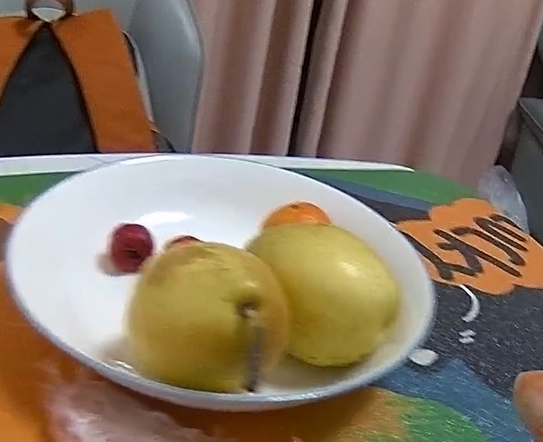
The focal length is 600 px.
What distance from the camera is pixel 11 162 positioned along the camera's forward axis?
430mm

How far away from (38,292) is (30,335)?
0.117ft

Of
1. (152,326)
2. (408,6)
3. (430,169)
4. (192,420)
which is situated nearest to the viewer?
(152,326)

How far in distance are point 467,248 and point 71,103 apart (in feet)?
1.52

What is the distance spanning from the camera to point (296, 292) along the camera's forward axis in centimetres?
24.5

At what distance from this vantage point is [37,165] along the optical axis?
431 millimetres

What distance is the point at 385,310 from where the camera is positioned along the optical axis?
0.824 feet

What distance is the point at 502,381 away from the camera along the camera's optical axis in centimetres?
29.9

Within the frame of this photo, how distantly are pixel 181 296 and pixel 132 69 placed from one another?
1.784 feet

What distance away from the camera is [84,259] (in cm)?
30.2

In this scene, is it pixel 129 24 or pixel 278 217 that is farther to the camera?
pixel 129 24

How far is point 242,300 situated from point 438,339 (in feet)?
0.55

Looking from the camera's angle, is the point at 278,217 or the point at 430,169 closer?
the point at 278,217

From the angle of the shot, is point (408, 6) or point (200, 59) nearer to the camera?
point (200, 59)

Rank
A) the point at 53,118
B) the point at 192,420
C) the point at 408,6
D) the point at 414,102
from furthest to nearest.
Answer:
the point at 414,102
the point at 408,6
the point at 53,118
the point at 192,420

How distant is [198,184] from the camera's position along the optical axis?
1.205 ft

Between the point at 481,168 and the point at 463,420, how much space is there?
2.00 meters

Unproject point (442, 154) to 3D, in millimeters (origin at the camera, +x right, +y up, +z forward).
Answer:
(588, 241, 2009)

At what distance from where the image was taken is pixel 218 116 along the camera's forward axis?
1.67 metres

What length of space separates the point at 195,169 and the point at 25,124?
0.35 meters

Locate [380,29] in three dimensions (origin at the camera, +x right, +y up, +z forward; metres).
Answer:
(0.308, 0.559, 1.646)

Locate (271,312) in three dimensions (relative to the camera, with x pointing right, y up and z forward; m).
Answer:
(0.000, -0.031, 0.203)

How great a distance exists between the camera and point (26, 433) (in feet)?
0.71
